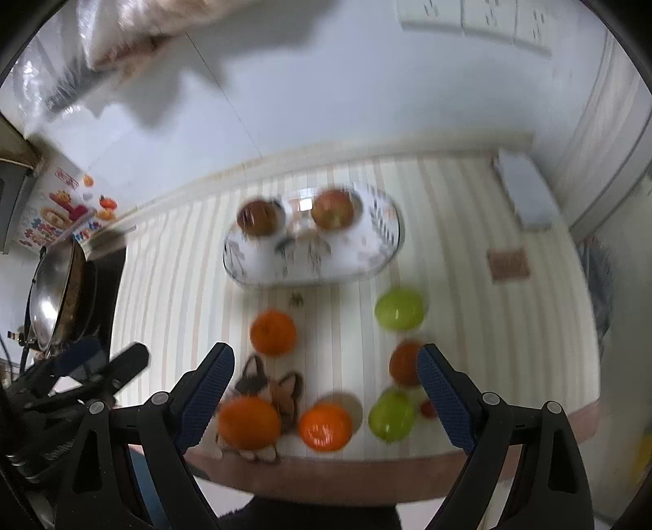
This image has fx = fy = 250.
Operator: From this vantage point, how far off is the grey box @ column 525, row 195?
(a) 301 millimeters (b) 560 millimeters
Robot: (a)
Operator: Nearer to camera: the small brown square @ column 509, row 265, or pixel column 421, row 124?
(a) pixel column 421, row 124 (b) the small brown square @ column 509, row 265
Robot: (b)
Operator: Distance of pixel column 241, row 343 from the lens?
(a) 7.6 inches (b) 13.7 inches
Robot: (b)
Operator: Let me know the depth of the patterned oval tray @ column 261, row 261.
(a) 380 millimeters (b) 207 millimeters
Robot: (a)
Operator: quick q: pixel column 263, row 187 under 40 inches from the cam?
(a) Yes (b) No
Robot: (a)
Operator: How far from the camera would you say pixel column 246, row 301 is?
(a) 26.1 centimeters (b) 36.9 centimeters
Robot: (b)
